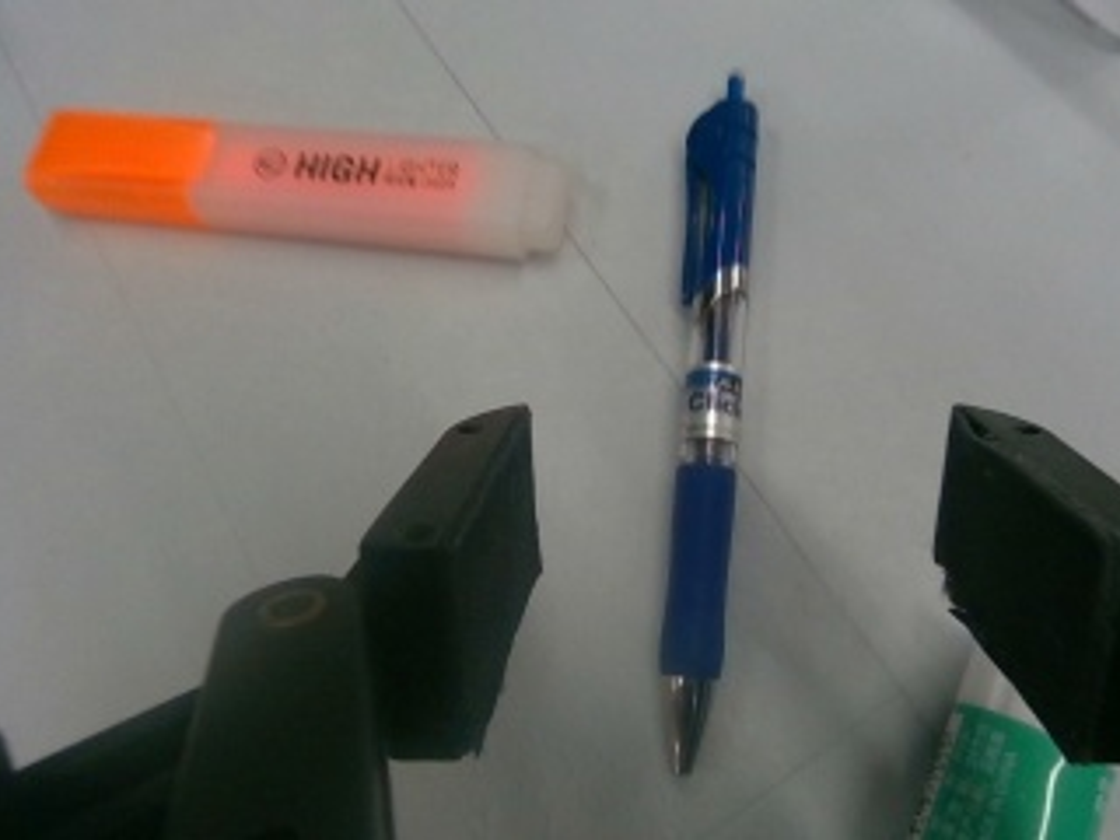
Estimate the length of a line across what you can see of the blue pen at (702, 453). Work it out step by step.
Actual size ≈ 13.9 cm
Opposite edges: (683, 772), (725, 97)
Size in pixels = √((725 - 683)² + (772 - 97)²) = 676 px
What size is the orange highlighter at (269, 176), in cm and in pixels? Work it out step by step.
Actual size ≈ 11.9 cm
Opposite edges: (35, 153), (564, 206)
Size in pixels = √((564 - 35)² + (206 - 153)²) = 532 px
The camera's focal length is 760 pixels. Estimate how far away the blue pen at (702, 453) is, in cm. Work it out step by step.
Depth = focal length × actual size / size in pixels = 760 × 13.9 / 676 = 15.6 cm
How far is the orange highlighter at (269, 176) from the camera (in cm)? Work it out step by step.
Depth = focal length × actual size / size in pixels = 760 × 11.9 / 532 = 17.0 cm
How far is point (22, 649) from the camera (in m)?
0.147
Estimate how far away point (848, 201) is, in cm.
17.2
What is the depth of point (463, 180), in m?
0.159
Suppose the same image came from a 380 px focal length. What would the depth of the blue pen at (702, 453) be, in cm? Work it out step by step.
Depth = focal length × actual size / size in pixels = 380 × 13.9 / 676 = 7.8 cm
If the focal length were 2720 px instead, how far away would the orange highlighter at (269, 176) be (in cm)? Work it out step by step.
Depth = focal length × actual size / size in pixels = 2720 × 11.9 / 532 = 60.8 cm
